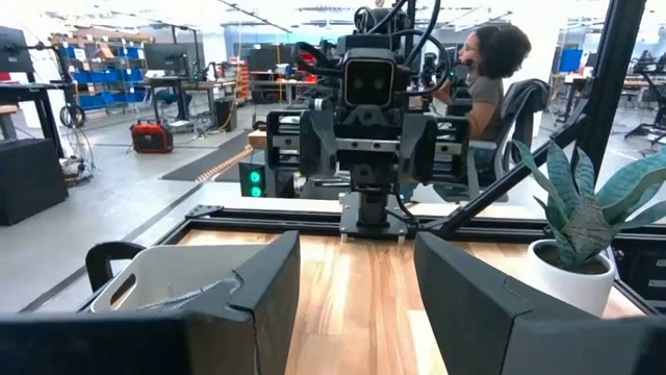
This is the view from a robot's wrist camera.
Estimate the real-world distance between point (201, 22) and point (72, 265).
4.14 m.
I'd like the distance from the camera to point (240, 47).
5.01 m.
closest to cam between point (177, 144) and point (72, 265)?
Point (72, 265).
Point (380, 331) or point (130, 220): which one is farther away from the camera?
Point (130, 220).
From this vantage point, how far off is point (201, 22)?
4.94 m.
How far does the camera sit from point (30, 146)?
2.70 m.
